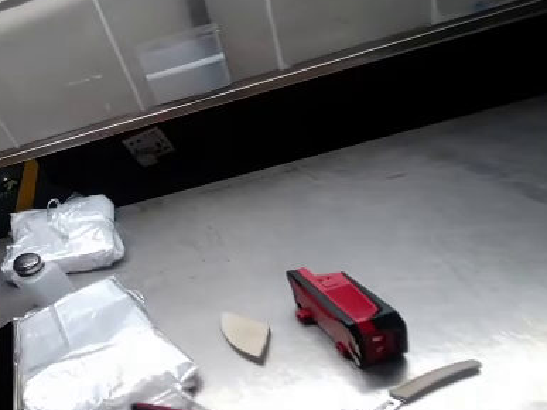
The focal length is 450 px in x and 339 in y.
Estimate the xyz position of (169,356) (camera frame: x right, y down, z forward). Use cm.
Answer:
(-10.2, 20.8, 47.7)

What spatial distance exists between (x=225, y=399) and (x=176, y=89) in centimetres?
52.8

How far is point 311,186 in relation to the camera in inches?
30.74

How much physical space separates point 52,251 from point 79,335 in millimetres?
180

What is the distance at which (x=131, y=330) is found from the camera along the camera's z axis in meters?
0.500

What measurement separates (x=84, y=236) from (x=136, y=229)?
0.335 ft

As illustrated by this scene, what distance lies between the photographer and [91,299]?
537mm

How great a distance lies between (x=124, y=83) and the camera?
0.634 meters

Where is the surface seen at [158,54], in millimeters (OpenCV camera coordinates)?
(-149, -287, 621)

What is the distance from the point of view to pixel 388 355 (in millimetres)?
495

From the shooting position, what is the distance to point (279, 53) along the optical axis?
0.708m

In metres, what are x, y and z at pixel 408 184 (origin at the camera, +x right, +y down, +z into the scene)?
(0.172, -0.041, 0.765)

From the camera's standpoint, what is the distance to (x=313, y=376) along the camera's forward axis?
0.495 m

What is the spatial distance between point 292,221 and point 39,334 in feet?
1.313

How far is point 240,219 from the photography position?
0.719 m

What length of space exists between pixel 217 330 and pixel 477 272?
0.281m

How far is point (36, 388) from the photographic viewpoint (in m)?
0.432

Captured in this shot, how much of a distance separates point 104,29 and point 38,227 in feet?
1.362
